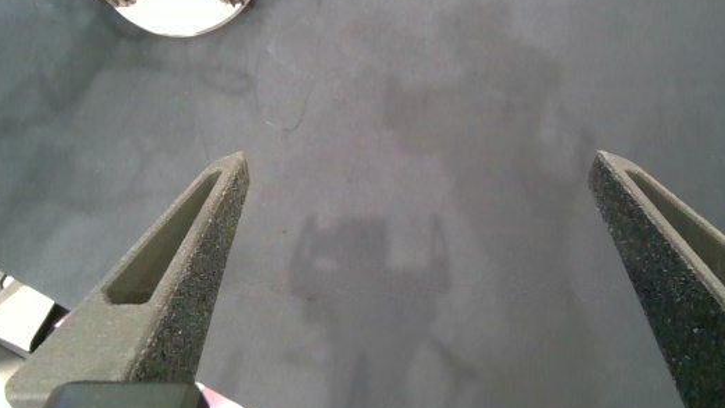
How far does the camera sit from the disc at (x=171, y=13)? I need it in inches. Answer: about 14.6 inches
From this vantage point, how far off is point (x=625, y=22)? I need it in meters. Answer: about 0.381 meters
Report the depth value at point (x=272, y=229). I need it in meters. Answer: about 0.380 meters
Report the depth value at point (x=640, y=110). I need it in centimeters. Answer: about 38.1 centimeters
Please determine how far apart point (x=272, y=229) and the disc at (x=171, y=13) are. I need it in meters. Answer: about 0.197 meters
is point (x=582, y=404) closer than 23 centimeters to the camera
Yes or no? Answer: no
